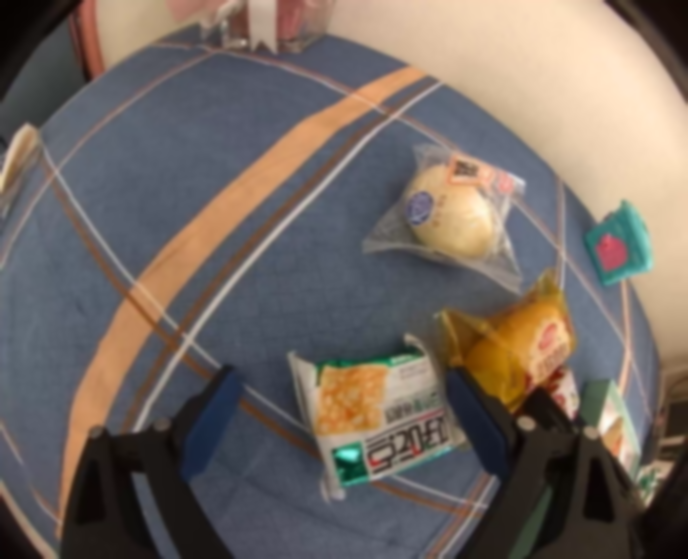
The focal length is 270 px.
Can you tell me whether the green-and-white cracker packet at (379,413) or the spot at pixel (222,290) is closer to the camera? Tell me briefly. Going with the green-and-white cracker packet at (379,413).
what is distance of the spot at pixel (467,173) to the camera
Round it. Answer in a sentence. The spot at pixel (467,173) sits about 11 cm away.
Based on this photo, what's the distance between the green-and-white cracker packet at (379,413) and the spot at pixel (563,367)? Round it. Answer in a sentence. It's about 14 cm.
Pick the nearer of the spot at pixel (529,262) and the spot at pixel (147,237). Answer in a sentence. The closer one is the spot at pixel (147,237).
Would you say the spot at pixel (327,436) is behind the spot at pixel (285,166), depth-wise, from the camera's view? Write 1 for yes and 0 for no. 0
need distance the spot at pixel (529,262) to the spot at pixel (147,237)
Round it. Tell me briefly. Straight line: 26 cm.
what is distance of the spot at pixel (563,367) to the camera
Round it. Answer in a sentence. The spot at pixel (563,367) sits about 13 cm away.
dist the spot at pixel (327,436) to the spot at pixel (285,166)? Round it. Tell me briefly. About 15 cm, straight-line.
